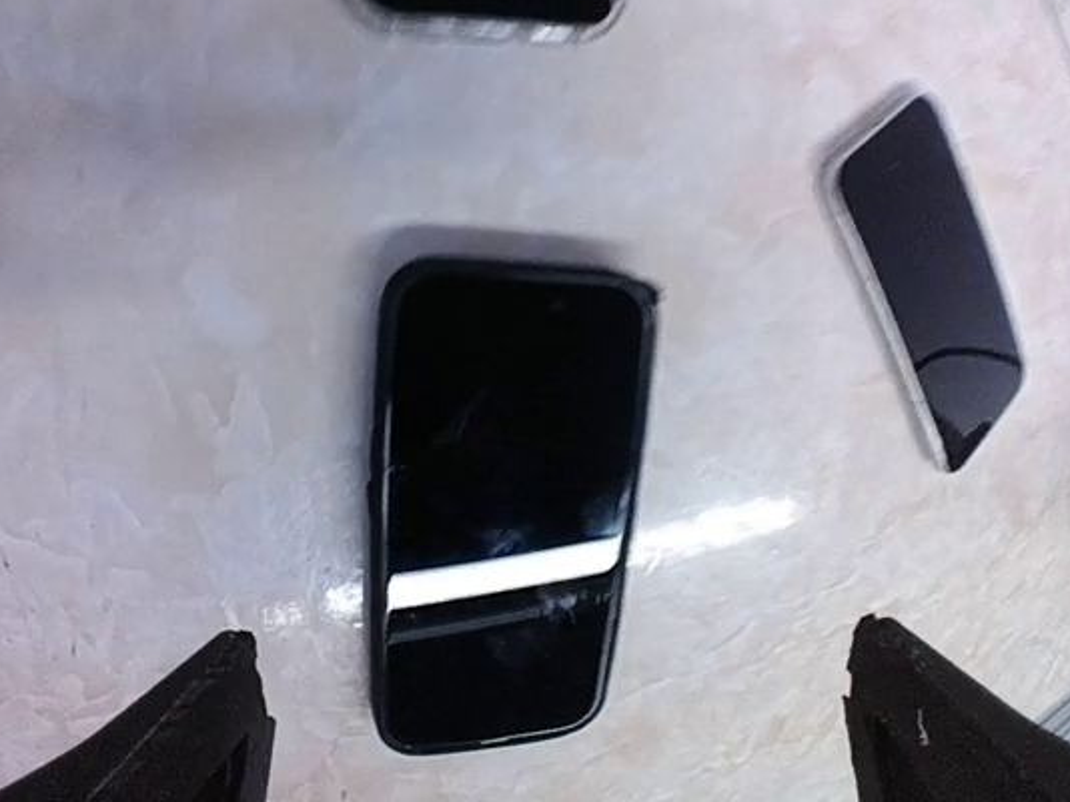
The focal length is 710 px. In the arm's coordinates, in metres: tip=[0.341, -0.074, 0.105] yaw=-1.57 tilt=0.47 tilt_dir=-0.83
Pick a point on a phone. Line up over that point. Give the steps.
Phone: at (511, 365)
Going straight down, the gripper lands at: (428, 475)
Error right in the picture ≈ 0.024 m
Error up in the picture ≈ 0.027 m
Picture right, in the arm's axes = (cos(yaw), sin(yaw)) = (cos(-1.57), sin(-1.57)) = (0.001, -1.000)
Picture up, in the arm's axes = (-sin(yaw), cos(yaw)) = (1.000, 0.001)
Move = error right × picture right + error up × picture up = 0.024 × (0.001, -1.000) + 0.027 × (1.000, 0.001) = (0.027, -0.024) m
New position = tip + move = (0.341, -0.074) + (0.027, -0.024) = (0.368, -0.098) m
Distance to move = √(0.027² + (-0.024)²) = 0.036 m
Already lined up (within 0.02 m)? 0.036 ≥ 0.02, so no
